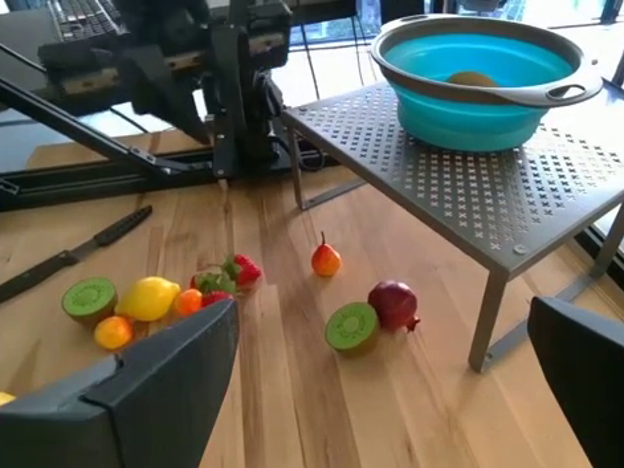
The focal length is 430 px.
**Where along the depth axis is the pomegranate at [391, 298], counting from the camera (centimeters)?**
40.2 centimeters

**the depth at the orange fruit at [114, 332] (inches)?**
15.6 inches

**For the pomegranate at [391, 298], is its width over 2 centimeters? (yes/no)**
Yes

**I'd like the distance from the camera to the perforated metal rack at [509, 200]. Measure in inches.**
14.0 inches

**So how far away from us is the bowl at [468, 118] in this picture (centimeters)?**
35.6 centimeters

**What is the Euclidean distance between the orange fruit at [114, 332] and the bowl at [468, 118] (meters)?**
0.371 meters

